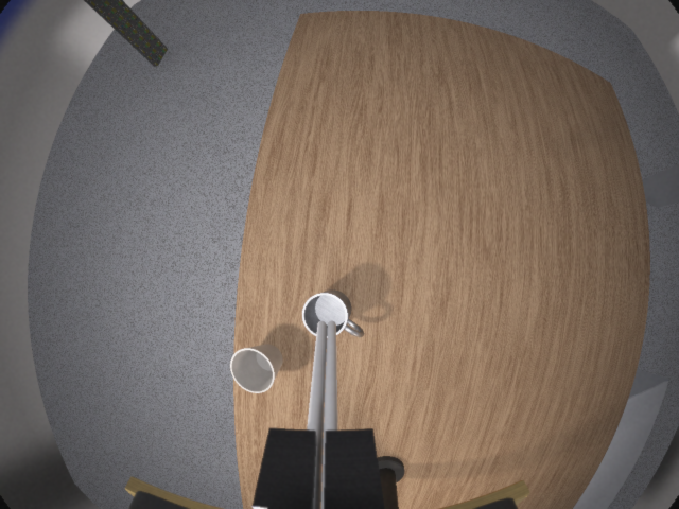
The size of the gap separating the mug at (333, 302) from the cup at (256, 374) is 9 cm.
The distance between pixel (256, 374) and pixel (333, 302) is 22 cm.
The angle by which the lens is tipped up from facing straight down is 8 degrees.
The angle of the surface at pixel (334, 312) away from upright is 90 degrees.
